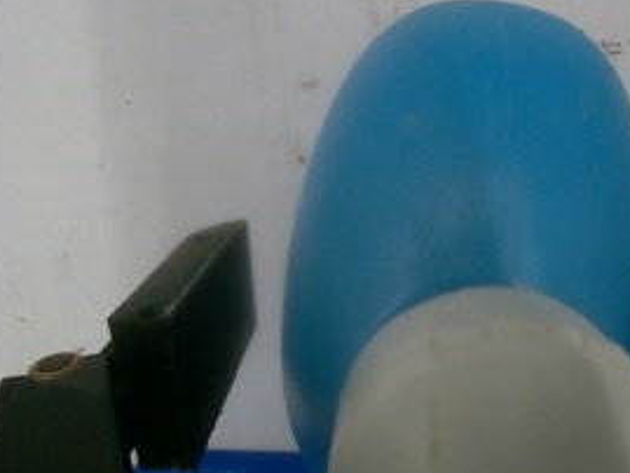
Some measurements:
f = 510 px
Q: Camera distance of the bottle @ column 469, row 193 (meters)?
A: about 0.050 m
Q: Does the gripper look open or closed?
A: The gripper looks open, with a gap beside the one jaw in view.
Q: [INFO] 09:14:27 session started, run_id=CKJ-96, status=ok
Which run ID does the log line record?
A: The log line records the run ID CKJ-96.
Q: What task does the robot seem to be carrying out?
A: It seems to be reaching for a blue container with a white cap.
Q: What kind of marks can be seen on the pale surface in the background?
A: Small dark specks and smudges
